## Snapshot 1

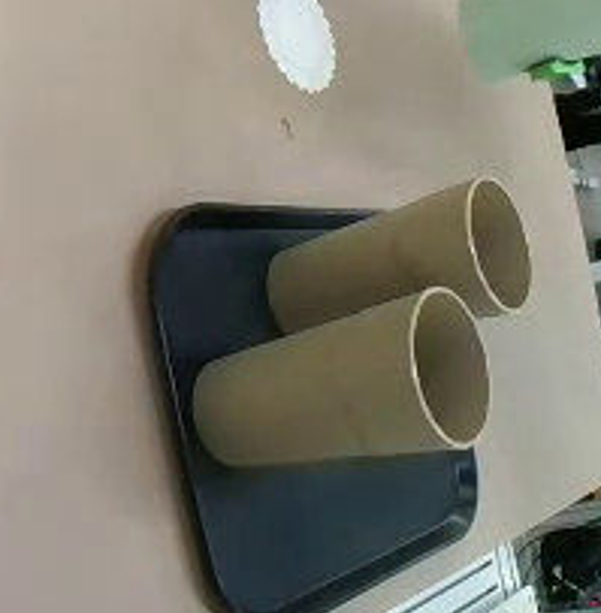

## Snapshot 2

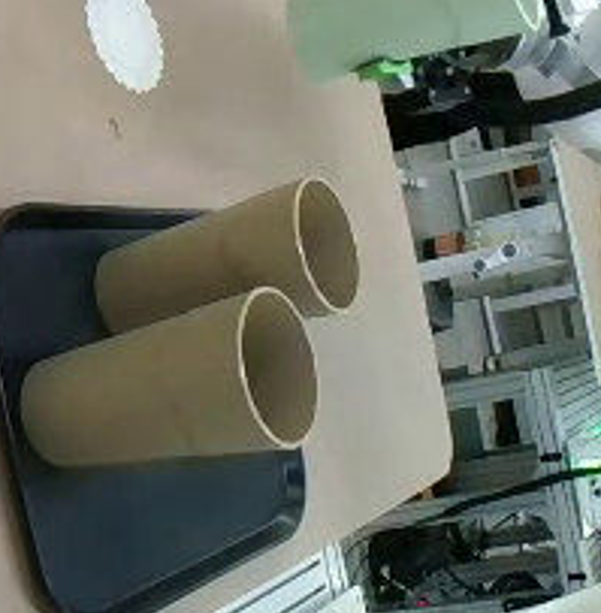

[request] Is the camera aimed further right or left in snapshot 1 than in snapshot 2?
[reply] left
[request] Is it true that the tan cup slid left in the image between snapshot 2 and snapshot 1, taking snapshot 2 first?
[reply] no
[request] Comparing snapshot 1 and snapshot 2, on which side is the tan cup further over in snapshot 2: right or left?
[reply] left
